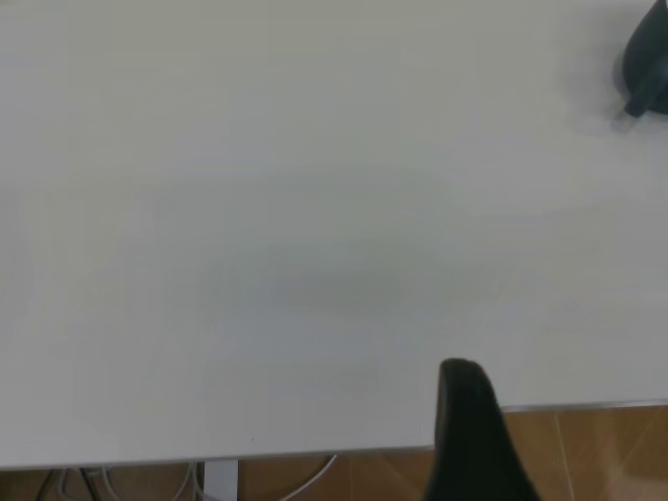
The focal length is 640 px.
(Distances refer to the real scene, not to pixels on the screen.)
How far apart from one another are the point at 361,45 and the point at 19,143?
31.4 cm

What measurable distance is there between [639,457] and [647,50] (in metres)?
0.948

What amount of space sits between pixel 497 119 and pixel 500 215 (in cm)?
9.8

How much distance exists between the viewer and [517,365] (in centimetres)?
46.1

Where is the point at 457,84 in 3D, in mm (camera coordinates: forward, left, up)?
(580, -105, 158)

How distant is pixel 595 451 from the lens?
1.231m

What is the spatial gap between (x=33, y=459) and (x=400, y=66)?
436 mm

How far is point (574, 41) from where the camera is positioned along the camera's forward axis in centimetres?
60.4

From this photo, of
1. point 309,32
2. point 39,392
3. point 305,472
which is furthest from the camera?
point 305,472

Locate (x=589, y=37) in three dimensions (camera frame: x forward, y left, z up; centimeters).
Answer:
(60.6, -23.3, 20.8)

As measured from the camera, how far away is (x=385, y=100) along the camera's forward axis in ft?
1.874

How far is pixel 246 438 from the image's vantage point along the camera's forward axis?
0.439 m

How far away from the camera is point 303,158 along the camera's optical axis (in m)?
0.544

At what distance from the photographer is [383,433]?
0.440 metres

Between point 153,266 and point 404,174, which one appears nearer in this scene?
point 153,266

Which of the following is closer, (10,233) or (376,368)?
(376,368)

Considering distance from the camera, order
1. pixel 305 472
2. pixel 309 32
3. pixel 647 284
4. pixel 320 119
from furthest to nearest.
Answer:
pixel 305 472
pixel 309 32
pixel 320 119
pixel 647 284

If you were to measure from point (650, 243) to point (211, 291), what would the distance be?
344mm

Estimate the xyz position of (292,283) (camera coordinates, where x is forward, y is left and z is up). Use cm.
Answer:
(49.1, 3.7, -1.9)

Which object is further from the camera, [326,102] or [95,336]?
[326,102]

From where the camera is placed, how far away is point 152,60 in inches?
23.26

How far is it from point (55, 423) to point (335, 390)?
0.635 ft

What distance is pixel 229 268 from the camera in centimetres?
49.7
